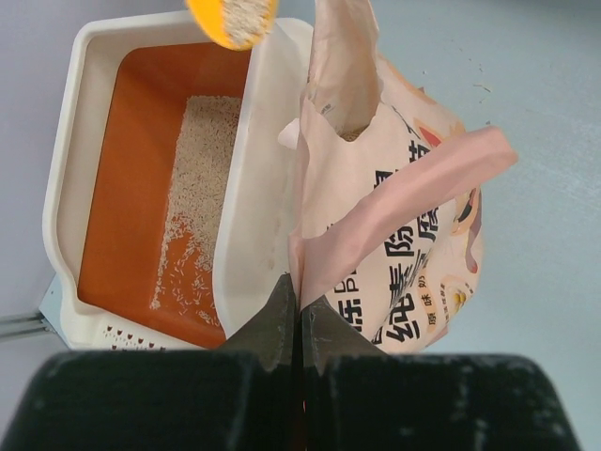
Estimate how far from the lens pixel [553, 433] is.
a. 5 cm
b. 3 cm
b
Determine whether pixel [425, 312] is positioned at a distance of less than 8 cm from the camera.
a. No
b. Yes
a
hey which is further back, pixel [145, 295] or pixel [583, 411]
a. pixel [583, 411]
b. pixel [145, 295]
b
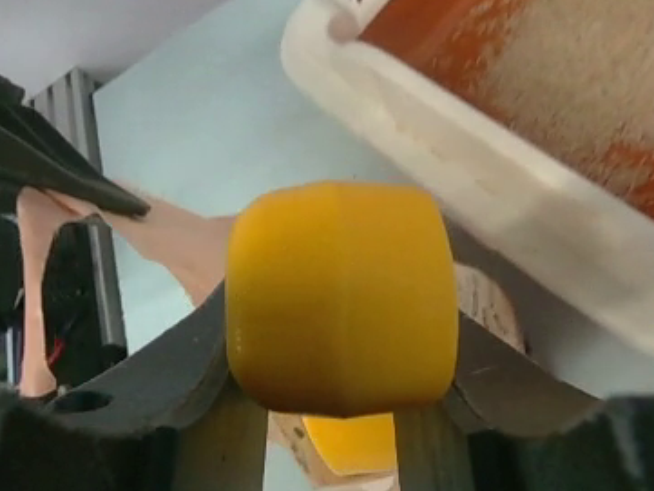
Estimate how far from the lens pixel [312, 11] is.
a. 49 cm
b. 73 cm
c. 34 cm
a
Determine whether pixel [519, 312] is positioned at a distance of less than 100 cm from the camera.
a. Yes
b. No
a
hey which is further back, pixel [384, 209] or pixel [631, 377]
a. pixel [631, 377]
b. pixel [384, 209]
a
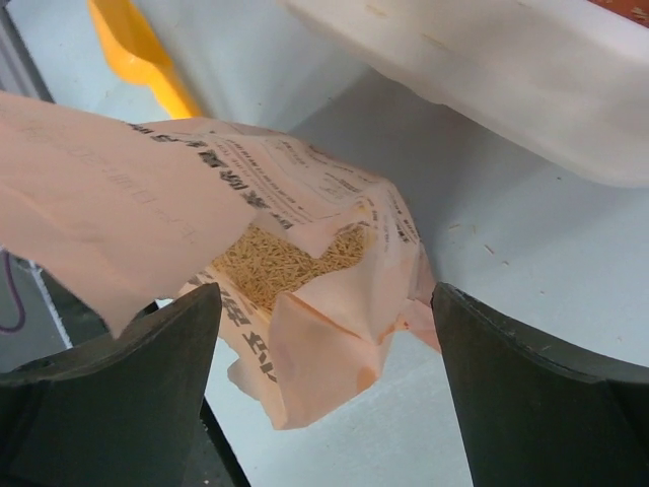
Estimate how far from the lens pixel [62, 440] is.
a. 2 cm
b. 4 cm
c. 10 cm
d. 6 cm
d
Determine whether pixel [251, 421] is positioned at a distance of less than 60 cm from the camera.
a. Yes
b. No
a
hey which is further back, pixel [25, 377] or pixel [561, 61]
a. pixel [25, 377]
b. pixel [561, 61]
b
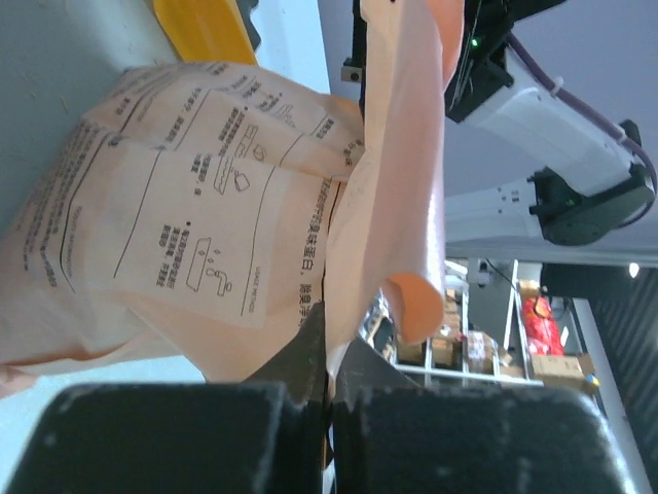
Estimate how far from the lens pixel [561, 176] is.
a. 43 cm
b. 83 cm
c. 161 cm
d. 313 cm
a
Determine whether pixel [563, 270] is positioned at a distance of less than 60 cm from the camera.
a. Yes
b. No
b
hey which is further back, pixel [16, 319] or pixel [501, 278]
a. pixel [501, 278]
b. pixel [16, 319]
a
